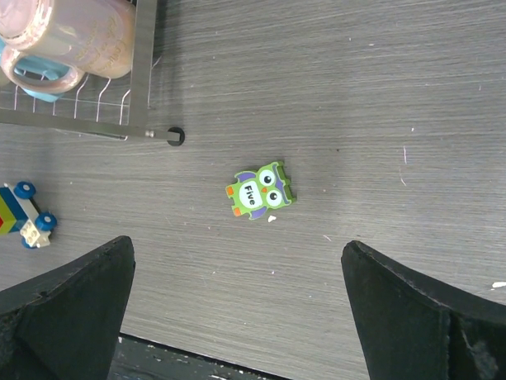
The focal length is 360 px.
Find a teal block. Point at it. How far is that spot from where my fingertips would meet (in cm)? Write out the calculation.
Where the fingertips would meet: pixel (236, 246), depth: about 14.9 cm
Teal block: pixel (21, 218), depth: about 53.2 cm
Forward = object depth - fingertip depth = 53.2 - 14.9 = 38.3 cm
Right of the fingertips: about -33.2 cm
Down from the fingertips: about 0.6 cm
Distance = sqrt(forward^2 + right^2 + down^2) = sqrt(38.3^2 + (-33.2)^2 + 0.6^2) = 50.7 cm
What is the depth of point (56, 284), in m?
0.093
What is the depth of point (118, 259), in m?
0.130
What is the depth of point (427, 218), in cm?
34.4
